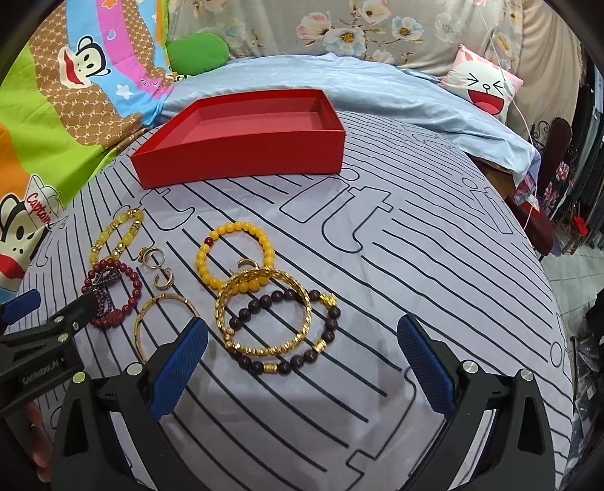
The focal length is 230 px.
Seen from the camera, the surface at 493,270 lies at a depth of 16 cm.
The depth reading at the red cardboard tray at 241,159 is 22 cm.
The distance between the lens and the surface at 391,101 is 45 cm.
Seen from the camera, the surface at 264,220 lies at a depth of 20 cm.
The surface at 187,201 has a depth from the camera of 22 cm.
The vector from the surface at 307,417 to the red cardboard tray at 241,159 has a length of 23 cm.
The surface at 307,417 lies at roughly 11 cm from the camera.
